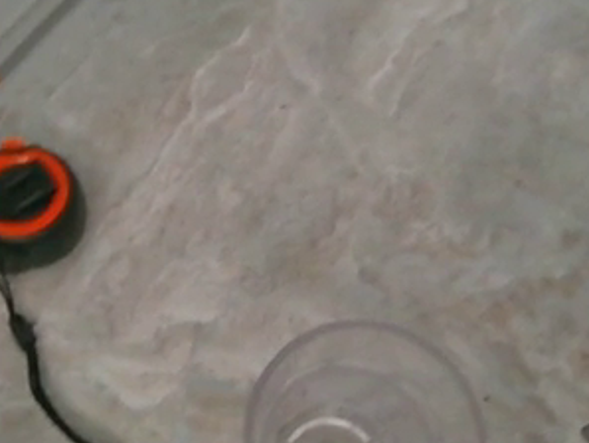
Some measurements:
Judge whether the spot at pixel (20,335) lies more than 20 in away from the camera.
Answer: No
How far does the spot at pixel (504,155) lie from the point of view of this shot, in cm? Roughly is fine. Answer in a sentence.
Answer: The spot at pixel (504,155) sits 43 cm from the camera.
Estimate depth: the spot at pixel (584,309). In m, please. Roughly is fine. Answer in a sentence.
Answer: The spot at pixel (584,309) appears at a camera distance of 0.39 m.
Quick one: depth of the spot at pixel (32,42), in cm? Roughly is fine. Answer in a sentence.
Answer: Looking through the camera, the spot at pixel (32,42) is about 47 cm away.
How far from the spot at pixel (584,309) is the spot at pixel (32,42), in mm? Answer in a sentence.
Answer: Between the spot at pixel (32,42) and the spot at pixel (584,309), the distance is 354 mm.
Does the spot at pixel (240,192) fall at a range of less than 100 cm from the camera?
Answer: Yes
